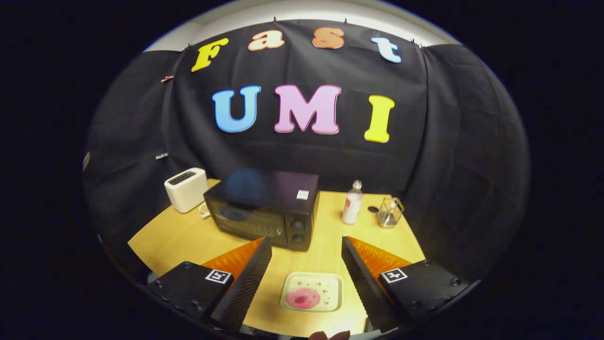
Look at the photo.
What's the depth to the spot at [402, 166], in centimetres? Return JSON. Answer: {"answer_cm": 84.2}
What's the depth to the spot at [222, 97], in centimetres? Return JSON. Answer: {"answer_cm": 73.0}
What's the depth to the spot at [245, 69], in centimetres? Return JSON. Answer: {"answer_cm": 64.2}
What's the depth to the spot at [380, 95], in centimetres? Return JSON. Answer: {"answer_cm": 67.1}
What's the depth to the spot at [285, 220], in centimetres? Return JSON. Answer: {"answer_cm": 35.7}
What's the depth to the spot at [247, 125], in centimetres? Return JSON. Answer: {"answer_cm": 81.0}
